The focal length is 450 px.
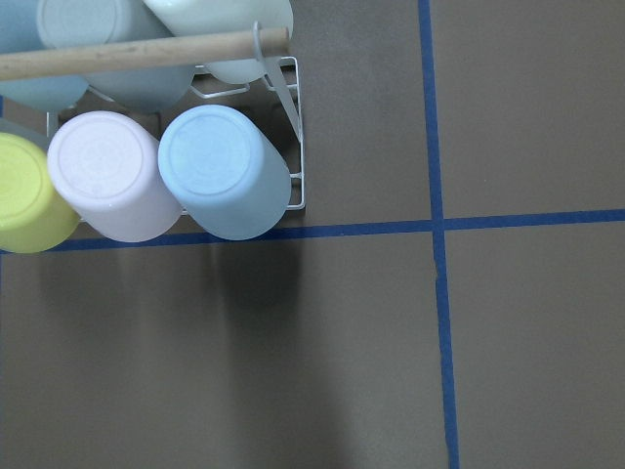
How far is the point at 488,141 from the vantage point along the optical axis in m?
0.386

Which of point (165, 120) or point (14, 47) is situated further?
point (165, 120)

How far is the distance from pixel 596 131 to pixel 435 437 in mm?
290

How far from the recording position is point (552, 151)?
15.02 inches

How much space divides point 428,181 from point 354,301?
121 millimetres

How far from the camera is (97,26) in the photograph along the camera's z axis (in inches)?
9.78

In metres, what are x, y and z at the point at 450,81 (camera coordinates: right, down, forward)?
(0.119, -0.132, 0.393)

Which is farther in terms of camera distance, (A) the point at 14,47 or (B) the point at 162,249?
(B) the point at 162,249

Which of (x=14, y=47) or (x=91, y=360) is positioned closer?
(x=14, y=47)

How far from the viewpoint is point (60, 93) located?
31.6 cm

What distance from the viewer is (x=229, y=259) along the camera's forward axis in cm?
39.7

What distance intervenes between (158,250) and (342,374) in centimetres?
19.4

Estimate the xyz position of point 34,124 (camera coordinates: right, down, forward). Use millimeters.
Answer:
(-260, -101, 420)

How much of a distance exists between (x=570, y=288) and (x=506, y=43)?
0.216 meters

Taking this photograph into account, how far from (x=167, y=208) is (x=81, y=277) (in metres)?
0.181

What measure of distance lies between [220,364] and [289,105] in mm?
227

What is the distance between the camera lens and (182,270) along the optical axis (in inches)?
15.74

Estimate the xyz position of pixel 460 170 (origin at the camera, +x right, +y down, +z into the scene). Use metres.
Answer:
(0.126, -0.054, 0.386)

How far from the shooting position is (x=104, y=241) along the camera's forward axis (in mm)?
407

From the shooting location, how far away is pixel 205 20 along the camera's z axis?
259 mm

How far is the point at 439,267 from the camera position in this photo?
0.382 metres
